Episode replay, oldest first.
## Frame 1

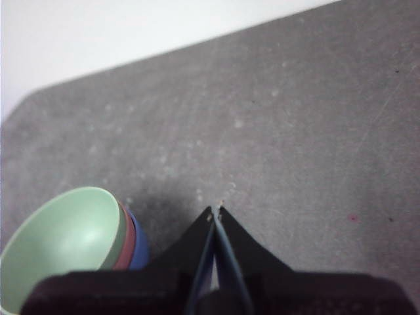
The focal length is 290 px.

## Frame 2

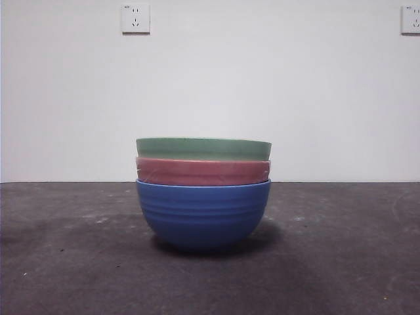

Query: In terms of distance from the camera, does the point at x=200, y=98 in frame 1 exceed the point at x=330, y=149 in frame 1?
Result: Yes.
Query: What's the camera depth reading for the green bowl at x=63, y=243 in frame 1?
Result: 39 centimetres.
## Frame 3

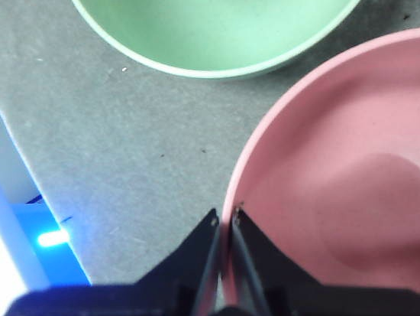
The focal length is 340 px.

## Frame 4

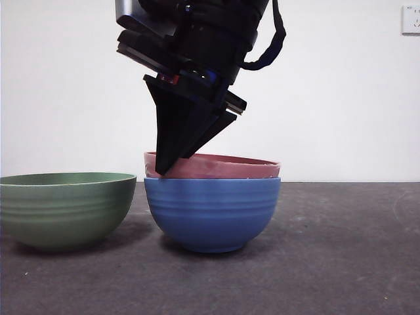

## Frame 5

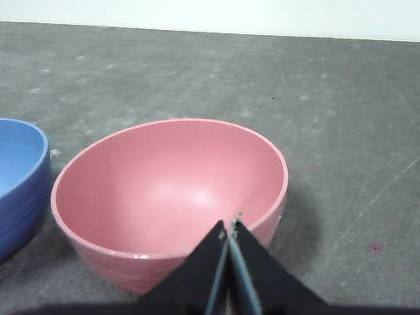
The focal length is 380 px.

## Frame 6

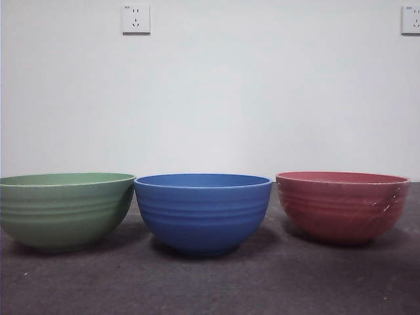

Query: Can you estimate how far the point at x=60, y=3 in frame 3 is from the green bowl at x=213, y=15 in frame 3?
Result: 11 centimetres.
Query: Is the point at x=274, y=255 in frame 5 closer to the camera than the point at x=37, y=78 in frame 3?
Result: No.
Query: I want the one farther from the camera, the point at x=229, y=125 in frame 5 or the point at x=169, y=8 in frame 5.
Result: The point at x=169, y=8 in frame 5.
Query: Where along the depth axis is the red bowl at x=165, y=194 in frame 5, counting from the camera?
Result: 32 centimetres.
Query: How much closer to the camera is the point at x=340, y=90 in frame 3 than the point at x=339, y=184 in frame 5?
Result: 21 centimetres.
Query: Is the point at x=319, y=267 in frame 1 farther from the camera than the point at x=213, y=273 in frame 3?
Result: Yes.
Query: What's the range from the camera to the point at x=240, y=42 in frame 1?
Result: 70 centimetres.
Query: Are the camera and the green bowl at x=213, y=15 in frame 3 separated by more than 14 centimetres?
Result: Yes.
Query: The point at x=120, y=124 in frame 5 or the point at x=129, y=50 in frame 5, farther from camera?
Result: The point at x=129, y=50 in frame 5.
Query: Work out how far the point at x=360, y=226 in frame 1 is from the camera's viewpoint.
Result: 33 centimetres.
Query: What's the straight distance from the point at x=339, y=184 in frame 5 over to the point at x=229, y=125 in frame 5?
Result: 12 centimetres.
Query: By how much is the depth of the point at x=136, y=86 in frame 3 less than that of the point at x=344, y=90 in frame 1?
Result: 25 centimetres.
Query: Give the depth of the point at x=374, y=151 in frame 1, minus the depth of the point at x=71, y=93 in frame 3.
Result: 15 centimetres.
